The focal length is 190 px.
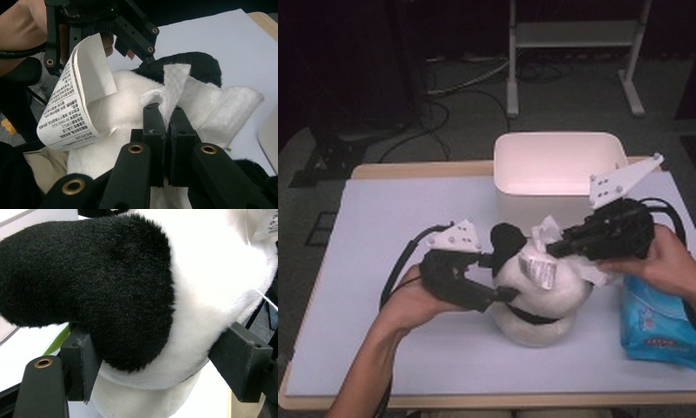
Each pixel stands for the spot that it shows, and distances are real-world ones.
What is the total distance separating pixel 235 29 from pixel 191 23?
0.121 m

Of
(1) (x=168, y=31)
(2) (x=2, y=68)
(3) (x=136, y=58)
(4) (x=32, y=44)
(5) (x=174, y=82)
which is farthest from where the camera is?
(1) (x=168, y=31)

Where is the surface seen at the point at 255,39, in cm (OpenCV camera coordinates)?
(29.9, -16.6, 47.4)

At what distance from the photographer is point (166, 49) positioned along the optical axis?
1.583ft

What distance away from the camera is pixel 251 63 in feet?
1.399

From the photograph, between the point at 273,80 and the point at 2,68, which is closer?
the point at 2,68

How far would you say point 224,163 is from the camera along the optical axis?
0.199ft

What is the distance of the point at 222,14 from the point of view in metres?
0.557

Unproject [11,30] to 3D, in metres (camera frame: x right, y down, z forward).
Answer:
(-0.188, -0.109, 0.278)

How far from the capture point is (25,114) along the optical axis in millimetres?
544

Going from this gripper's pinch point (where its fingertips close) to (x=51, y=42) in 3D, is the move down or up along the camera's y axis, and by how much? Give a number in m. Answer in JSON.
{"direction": "up", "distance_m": 0.061}

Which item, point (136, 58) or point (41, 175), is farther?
point (136, 58)

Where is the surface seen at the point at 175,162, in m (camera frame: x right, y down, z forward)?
(0.015, 0.023, 0.076)

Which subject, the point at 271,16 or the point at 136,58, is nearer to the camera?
the point at 136,58

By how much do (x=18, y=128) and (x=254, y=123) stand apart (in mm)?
623

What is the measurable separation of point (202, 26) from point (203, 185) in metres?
0.555

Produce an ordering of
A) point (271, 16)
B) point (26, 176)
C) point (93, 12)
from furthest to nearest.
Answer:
1. point (271, 16)
2. point (26, 176)
3. point (93, 12)

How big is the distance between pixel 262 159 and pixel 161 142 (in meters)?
0.305

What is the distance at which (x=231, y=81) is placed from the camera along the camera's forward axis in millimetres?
402

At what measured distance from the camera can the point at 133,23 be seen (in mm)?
197

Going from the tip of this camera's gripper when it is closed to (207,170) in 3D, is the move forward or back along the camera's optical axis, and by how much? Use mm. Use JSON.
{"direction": "back", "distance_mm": 54}

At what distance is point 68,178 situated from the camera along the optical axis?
5.8cm

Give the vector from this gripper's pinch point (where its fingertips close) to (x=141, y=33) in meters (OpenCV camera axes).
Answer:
(-0.008, -0.081, 0.086)

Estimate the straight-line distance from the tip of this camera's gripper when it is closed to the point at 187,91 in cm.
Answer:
2.3

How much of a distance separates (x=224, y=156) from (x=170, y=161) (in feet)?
0.084

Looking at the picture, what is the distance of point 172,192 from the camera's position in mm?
81

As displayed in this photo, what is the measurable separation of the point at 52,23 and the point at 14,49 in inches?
6.74
